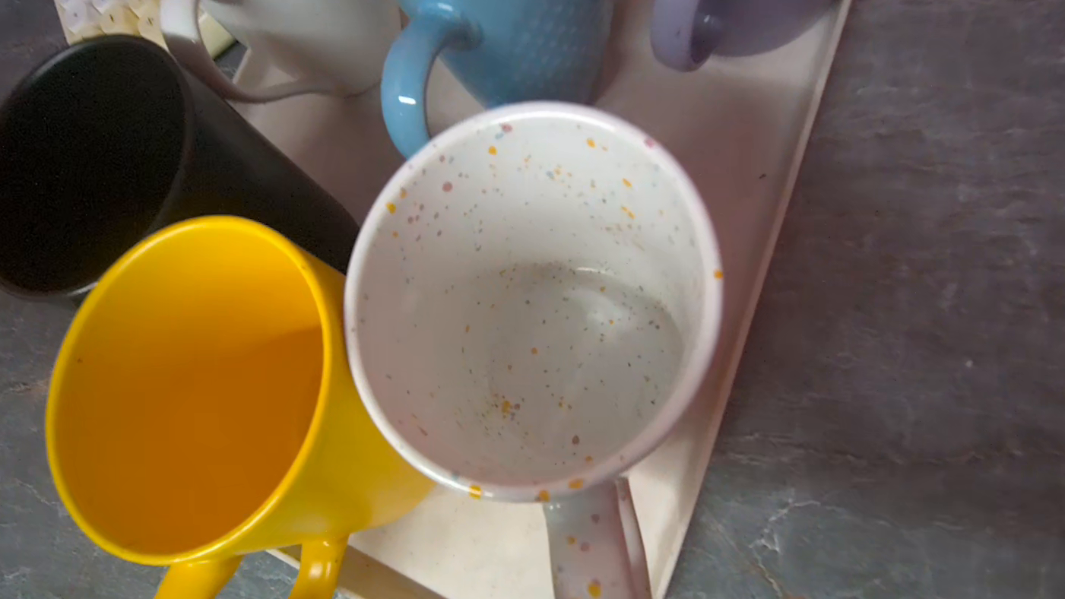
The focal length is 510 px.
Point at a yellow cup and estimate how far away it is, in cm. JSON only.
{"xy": [184, 386], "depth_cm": 16.0}
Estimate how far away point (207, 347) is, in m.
0.164
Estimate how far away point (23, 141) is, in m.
0.165
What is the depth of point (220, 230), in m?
0.133
